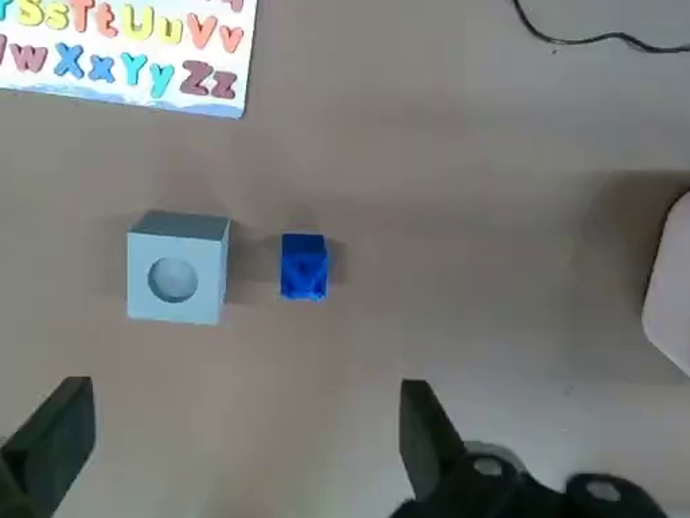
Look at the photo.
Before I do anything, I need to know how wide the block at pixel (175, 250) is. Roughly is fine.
That'd be about 10 cm.
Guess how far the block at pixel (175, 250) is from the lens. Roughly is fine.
50 cm or so.
